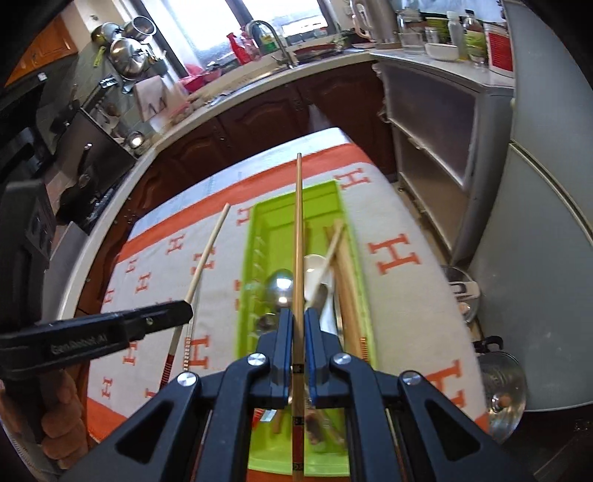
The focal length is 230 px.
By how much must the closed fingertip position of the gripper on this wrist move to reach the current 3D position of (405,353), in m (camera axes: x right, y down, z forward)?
(0.095, 0.050, 0.044)

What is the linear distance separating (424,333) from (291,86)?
0.975m

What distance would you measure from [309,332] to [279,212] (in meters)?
0.225

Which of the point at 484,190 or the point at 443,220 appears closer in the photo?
the point at 484,190

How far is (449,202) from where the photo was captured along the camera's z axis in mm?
643

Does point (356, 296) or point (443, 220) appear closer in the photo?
point (356, 296)

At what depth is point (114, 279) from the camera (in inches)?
18.03

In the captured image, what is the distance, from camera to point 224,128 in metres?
0.859

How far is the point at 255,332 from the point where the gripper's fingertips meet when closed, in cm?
10.3

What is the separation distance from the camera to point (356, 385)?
0.065 meters

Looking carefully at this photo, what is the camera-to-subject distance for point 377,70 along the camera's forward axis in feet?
2.207

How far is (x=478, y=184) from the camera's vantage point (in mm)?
442

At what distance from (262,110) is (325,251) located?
85.2cm

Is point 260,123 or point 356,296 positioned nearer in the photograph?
point 356,296

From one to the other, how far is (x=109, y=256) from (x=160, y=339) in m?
0.496

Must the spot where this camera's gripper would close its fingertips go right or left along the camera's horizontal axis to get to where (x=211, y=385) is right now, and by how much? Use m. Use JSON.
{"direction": "left", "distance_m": 0.032}

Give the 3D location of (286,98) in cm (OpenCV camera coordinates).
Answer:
(-4.5, -66.6, 79.2)

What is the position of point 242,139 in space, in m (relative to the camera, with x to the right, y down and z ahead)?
(-0.252, -0.529, 0.919)

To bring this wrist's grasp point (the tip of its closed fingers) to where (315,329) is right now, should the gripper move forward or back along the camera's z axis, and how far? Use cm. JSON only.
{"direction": "back", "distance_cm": 2.9}

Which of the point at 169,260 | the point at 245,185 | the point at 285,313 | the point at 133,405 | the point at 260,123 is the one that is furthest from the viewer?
the point at 260,123

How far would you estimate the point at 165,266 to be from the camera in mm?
381

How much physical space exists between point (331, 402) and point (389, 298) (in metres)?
0.164

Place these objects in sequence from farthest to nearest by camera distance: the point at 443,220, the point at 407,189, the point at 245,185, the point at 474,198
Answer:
the point at 407,189
the point at 443,220
the point at 474,198
the point at 245,185

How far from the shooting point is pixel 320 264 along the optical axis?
9.66 inches

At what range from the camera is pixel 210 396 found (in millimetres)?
63

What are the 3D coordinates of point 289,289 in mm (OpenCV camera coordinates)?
(-8, 36, 240)

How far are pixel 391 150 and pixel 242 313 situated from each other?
3.730ft
